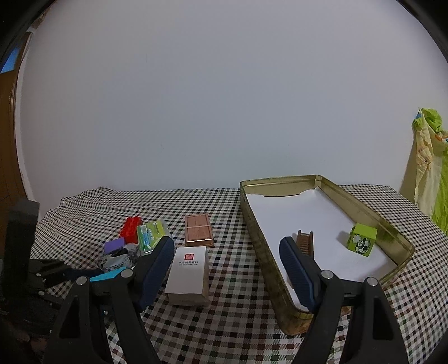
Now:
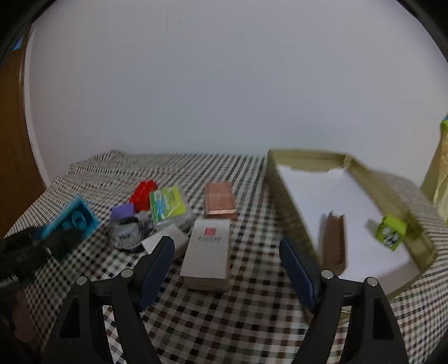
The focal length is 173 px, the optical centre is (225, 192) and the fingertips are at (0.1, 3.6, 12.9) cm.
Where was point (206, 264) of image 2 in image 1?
[186, 283]
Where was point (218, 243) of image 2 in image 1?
[196, 266]
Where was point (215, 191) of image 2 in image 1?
[194, 222]
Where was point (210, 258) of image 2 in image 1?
[189, 279]
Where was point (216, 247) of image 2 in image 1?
[195, 269]
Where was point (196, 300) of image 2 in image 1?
[181, 314]
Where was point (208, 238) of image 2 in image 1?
[187, 262]
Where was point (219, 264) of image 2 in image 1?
[197, 282]
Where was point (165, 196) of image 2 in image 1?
[150, 229]
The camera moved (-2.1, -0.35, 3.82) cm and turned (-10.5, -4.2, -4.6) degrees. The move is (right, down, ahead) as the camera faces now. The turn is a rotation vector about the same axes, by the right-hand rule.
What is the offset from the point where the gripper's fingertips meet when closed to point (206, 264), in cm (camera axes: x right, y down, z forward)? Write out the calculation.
Match in image 1: (186, 283)
Lens distortion: too large to triangulate
Estimated depth ≈ 16.2 cm
Right of the camera ≈ -1.9 cm
Down from the camera ≈ 7.3 cm
Offset = (right, down, depth) − fingertips = (-1.9, 7.3, 16.2) − (0.1, 3.6, 12.9) = (-2.0, 3.7, 3.3) cm
Is that point where the fingertips would close? no
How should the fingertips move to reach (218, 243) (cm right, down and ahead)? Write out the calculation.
Match in image 1: (196, 266)
Lens distortion: too large to triangulate
Estimated depth ≈ 18.4 cm
Right of the camera ≈ -0.7 cm
Down from the camera ≈ 5.6 cm
Offset = (right, down, depth) − fingertips = (-0.7, 5.6, 18.4) − (0.1, 3.6, 12.9) = (-0.8, 2.0, 5.5) cm
Is that point where the fingertips would close? no
